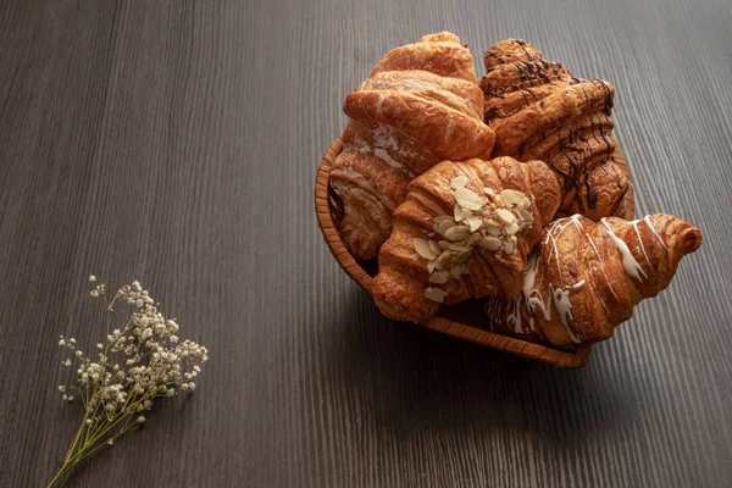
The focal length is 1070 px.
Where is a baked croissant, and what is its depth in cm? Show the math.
Pixel: (404, 132)
Opposite edges: (343, 239), (458, 39)
Size in the image = sqrt((458 - 343)^2 + (239 - 39)^2) = 231 px
True size: about 15.2 cm
Depth = focal length * true size / size in the image = 1070 * 15.2 / 231 = 70.4 cm
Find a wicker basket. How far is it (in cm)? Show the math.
Pixel: (459, 312)
Opposite edges: (317, 220), (591, 349)
Size in the image = sqrt((591 - 317)^2 + (349 - 220)^2) = 303 px
True size: about 20.0 cm
Depth = focal length * true size / size in the image = 1070 * 20.0 / 303 = 70.6 cm
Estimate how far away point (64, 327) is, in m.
0.790
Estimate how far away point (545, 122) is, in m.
0.718
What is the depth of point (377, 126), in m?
0.708
